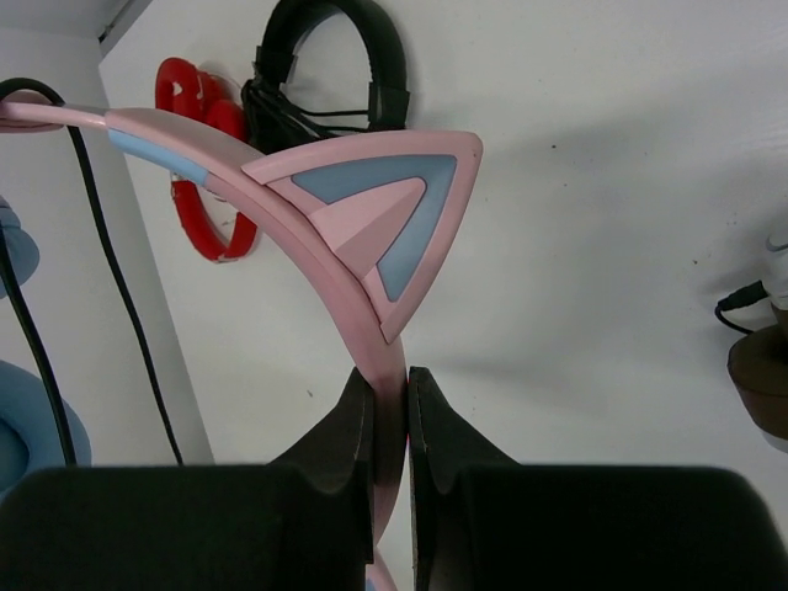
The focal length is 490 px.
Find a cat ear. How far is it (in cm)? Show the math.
Position in the image: (384, 197)
Opposite edges: (327, 245), (462, 131)
Apparent span = sqrt((462 - 327)^2 + (245 - 131)^2) = 177 px
Real span: about 3.9 cm
Depth = focal length * real span / apparent span = 490 * 3.9 / 177 = 10.8 cm
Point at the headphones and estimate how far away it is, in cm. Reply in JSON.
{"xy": [280, 126], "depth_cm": 41.1}
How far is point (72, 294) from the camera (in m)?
0.738
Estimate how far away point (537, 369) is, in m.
0.343
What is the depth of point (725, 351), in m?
0.261
